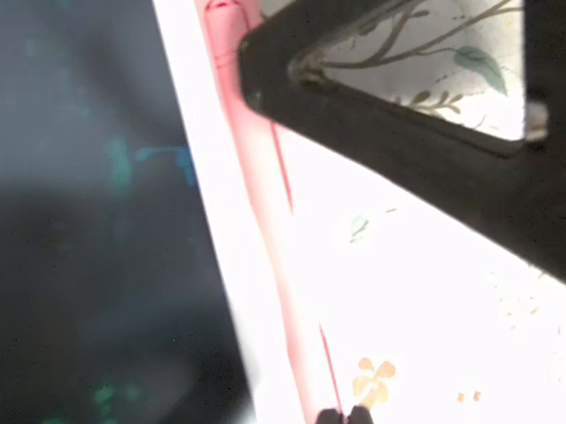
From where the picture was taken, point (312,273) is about 0.128m away.
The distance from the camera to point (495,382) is 0.152m.
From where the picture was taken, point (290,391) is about 0.124m away.
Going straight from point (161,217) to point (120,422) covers 0.038m.
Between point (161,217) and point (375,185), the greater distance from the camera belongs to point (375,185).
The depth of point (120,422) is 0.109m.
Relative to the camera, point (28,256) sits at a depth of 0.102m.
